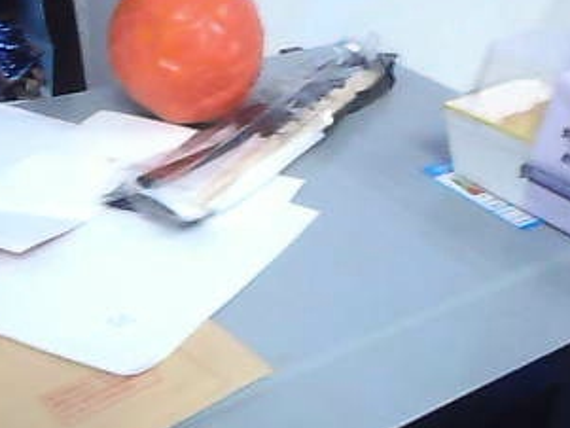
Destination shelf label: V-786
Q1. In this picture, how far from the camera is the wrapped packet at (254,137)? No need to be exact. Reply in plain English.
A1. Depth: 0.40 metres.

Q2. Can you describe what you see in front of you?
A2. A grey table holds an orange ball, a long item in clear plastic wrapping, white papers, a brown envelope-like paper and some boxes on the right.

Q3. Estimate the distance between the camera and the spot at pixel (294,76). No need to be exact. Reply in plain English.
A3. Looks like 0.47 metres.

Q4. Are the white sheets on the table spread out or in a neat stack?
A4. Spread out, overlapping

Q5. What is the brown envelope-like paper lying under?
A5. It is partly under a white sheet of paper.

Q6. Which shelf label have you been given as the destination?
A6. The destination shelf label is V-786.

